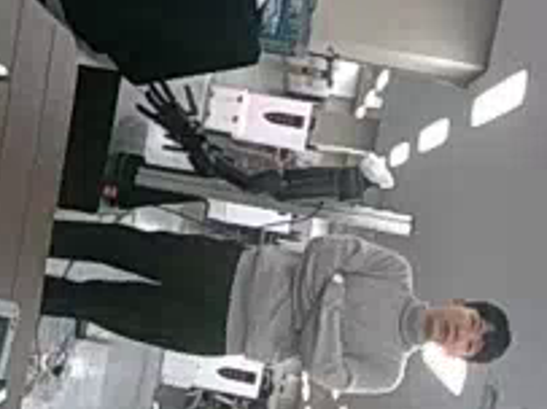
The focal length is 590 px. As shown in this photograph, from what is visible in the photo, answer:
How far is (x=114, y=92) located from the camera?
7.344 ft

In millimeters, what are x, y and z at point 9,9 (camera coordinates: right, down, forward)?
(-287, -212, 640)

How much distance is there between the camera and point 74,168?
224.9 centimetres

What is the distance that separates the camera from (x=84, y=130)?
7.363 feet

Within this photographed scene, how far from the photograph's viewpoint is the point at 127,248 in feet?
6.417

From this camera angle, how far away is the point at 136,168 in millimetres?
2402

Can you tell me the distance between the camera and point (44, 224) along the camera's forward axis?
0.787 metres

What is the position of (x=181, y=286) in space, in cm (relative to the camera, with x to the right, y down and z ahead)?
(-29.5, 26.5, 185.5)

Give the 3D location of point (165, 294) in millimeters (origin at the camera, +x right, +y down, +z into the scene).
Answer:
(-346, 290, 1849)

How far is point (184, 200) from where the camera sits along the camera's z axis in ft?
7.948

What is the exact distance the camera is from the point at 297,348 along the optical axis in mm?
1824

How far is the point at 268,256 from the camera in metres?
1.882
